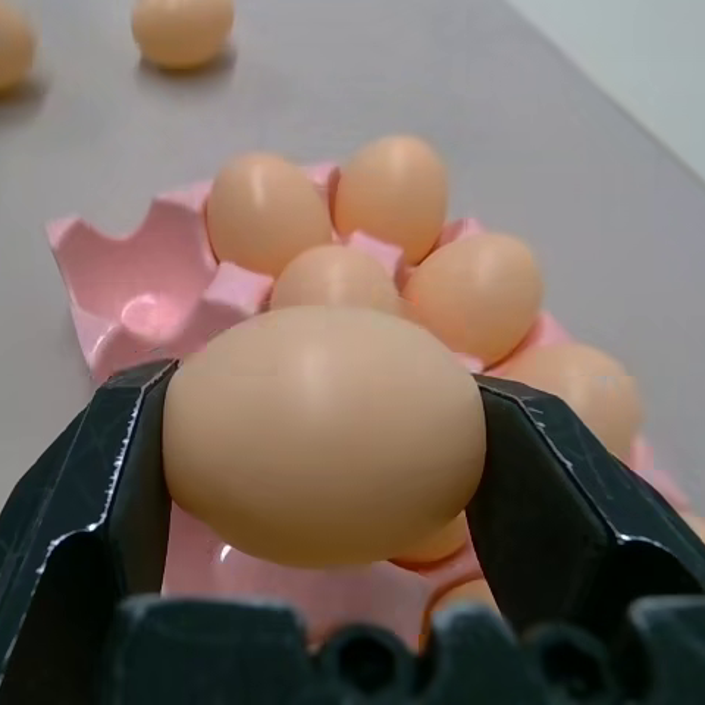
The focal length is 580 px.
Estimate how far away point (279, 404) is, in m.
0.076
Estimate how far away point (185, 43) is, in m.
0.259
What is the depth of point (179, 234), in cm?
18.8
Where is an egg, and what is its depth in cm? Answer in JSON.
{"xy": [325, 429], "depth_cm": 7.4}
